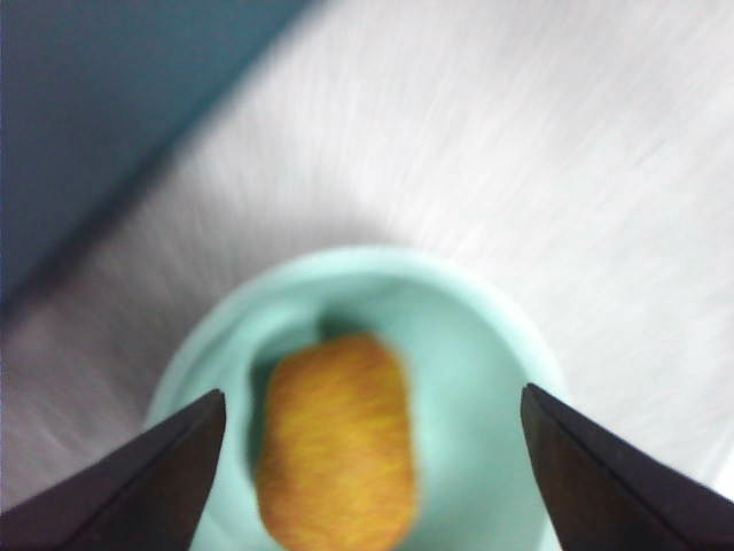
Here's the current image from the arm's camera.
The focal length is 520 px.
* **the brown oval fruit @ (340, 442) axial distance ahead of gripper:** 2.0 cm
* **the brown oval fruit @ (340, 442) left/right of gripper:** left
